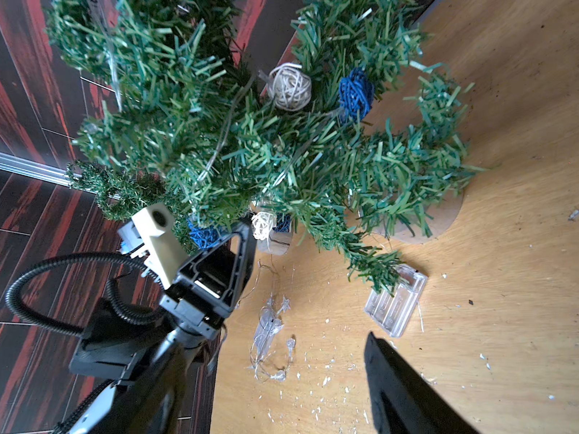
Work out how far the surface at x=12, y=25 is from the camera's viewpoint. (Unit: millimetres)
approx. 386mm

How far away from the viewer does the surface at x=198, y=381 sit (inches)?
approx. 31.8in

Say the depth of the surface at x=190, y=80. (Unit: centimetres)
approx. 14.2cm

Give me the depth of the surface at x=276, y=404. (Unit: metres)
approx. 0.470m

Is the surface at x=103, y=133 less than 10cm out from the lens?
no

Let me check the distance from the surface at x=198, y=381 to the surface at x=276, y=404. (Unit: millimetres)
approx. 480mm

